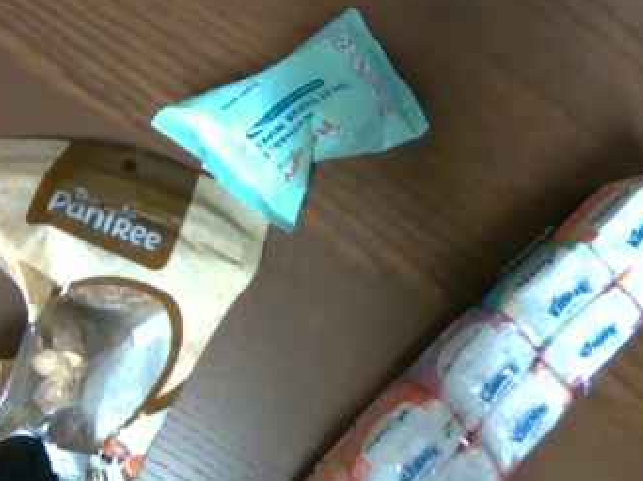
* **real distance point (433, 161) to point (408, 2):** 10 cm.
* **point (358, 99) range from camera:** 34 cm.
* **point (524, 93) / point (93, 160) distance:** 25 cm.
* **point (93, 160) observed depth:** 34 cm.
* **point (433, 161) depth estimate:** 38 cm.
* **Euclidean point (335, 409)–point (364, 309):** 6 cm.
